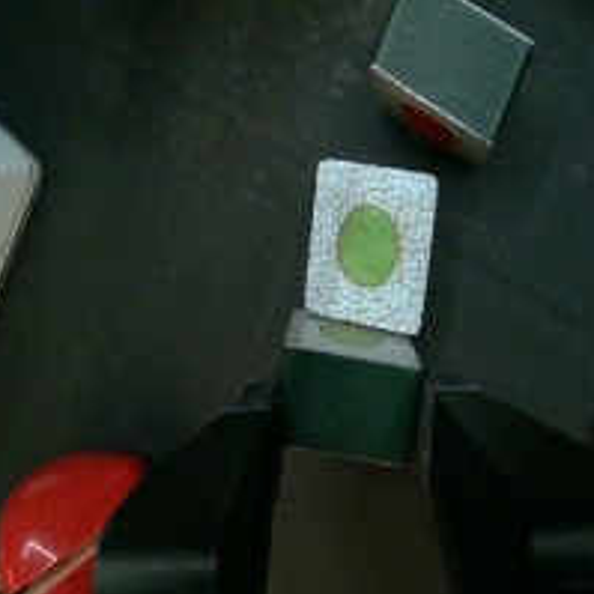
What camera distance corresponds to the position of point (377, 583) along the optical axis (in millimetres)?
177

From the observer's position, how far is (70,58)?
0.691 ft

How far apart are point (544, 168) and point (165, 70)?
14.8 cm

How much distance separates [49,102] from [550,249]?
21.1 centimetres

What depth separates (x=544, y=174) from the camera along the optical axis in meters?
0.157

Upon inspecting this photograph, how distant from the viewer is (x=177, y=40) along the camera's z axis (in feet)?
0.642

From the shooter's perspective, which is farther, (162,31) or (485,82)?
(162,31)

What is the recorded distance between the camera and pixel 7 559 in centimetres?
16.2

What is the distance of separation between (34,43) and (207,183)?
3.80 inches

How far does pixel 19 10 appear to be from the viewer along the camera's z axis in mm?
217

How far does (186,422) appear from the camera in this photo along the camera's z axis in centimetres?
19.9

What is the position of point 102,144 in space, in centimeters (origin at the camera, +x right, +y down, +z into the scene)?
(-8.3, -4.9, 20.7)

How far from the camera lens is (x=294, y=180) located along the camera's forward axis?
0.599ft

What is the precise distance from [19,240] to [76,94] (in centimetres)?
5.6

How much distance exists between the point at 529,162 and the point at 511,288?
0.032 metres

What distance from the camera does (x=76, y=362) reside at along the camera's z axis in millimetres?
215

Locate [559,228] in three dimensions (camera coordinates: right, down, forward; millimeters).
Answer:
(89, -18, 156)

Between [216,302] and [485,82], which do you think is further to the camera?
[216,302]

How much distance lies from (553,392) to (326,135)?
107 millimetres

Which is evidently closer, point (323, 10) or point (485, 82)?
point (485, 82)

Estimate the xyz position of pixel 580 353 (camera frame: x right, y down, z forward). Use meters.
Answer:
(0.097, 0.014, 0.155)
